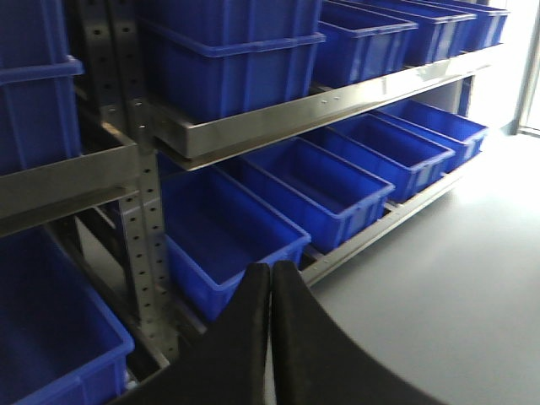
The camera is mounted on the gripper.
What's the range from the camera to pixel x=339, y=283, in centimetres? ~160.5 cm.
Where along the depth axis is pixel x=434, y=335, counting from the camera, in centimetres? ~137.3 cm.
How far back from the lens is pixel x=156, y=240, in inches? ~40.5 in.
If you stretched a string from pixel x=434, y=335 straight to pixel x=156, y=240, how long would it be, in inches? ~37.5 in.
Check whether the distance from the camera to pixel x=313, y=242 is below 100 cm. No.
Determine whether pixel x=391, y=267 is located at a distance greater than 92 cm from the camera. Yes.
